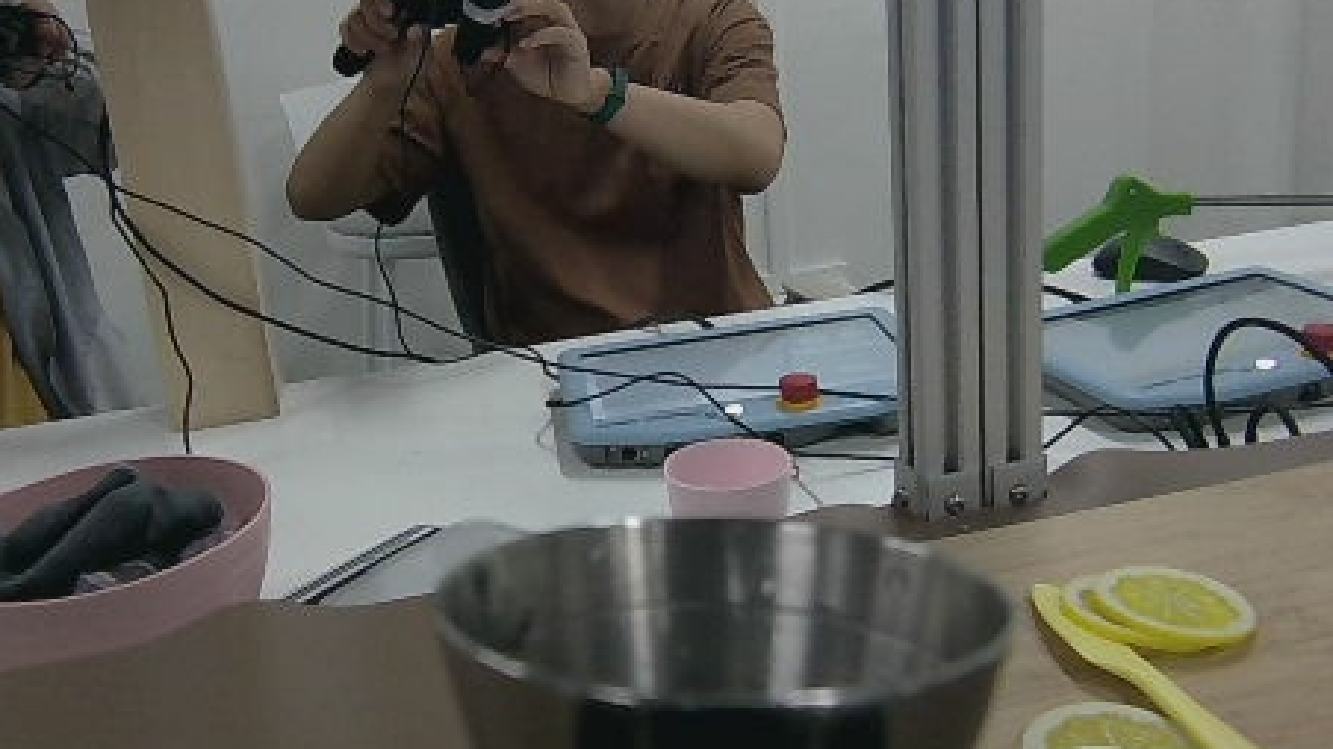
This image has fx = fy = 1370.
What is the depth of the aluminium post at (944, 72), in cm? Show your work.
True size ~ 6.5 cm
Edge pixels: (890, 74), (1040, 71)
Apparent size = sqrt((1040 - 890)**2 + (74 - 71)**2) = 150 px
Distance from the camera = focal length * true size / apparent size = 1370 * 6.5 / 150 = 59.4 cm
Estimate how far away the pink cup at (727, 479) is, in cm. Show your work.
True size ~ 7.9 cm
Edge pixels: (665, 479), (794, 479)
Apparent size = 794 - 665 = 129 px
Distance from the camera = focal length * true size / apparent size = 1370 * 7.9 / 129 = 83.9 cm
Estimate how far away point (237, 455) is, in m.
1.133
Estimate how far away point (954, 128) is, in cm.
59.6
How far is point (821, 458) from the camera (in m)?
1.005
